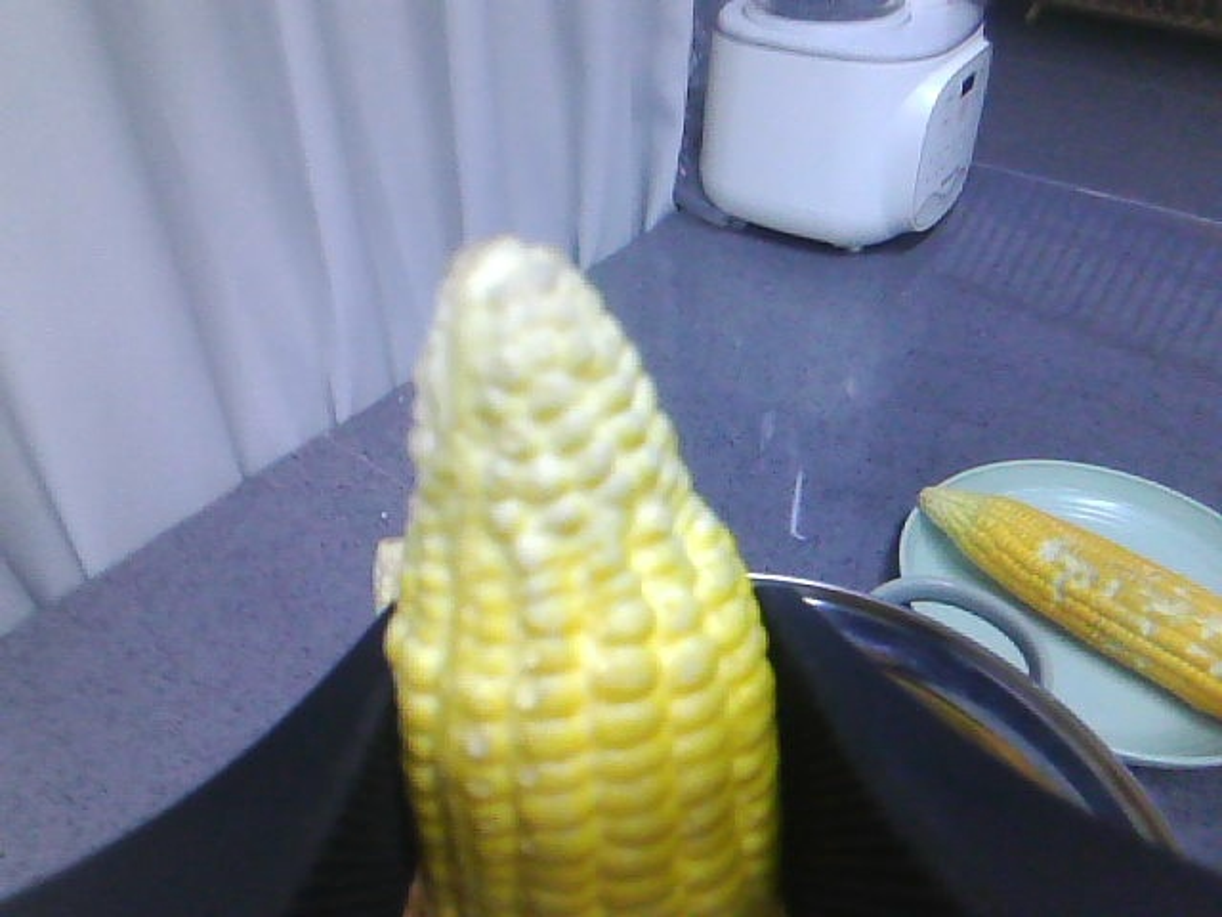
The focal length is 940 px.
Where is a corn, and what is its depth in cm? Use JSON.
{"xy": [575, 631], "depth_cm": 8.6}
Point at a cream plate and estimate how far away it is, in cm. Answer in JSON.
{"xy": [1148, 726], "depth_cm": 45.3}
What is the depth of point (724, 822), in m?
0.089
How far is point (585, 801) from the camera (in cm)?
8.4
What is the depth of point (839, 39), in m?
0.740
